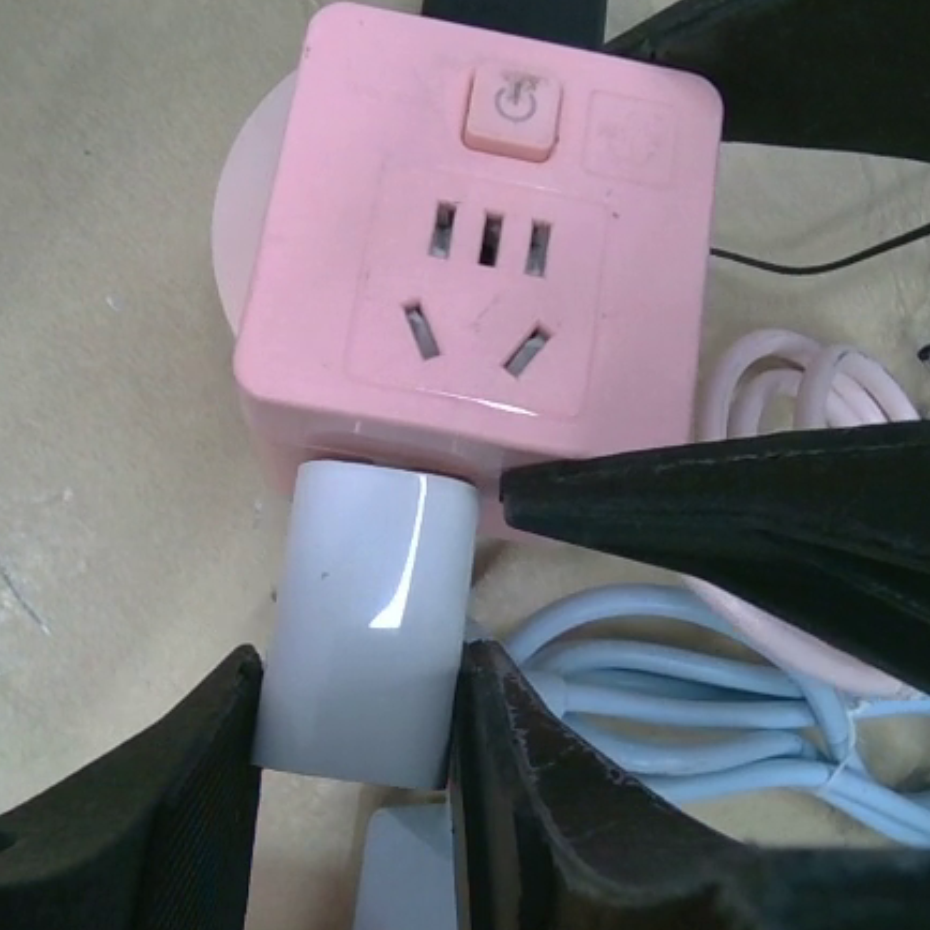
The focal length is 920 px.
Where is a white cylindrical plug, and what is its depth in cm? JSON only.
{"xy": [358, 676], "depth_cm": 12.0}
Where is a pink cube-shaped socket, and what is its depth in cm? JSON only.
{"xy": [472, 324], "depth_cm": 11.7}
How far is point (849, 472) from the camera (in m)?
0.090
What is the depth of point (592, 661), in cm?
23.1
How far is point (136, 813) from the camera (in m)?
0.080
